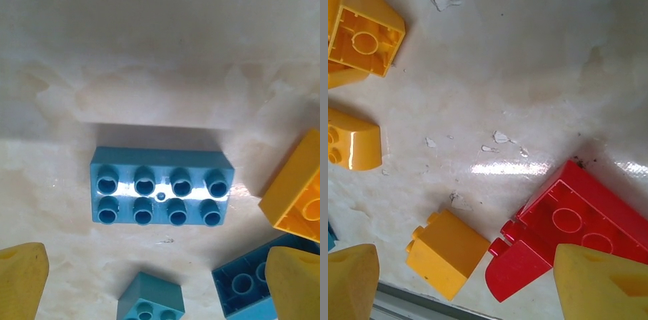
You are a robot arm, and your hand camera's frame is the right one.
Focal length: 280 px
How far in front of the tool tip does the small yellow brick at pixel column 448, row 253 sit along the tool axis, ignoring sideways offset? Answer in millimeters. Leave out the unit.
55

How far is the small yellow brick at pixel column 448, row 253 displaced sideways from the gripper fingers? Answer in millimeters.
left 10

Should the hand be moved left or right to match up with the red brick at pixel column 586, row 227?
right

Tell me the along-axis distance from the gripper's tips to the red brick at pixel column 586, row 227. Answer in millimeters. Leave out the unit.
25

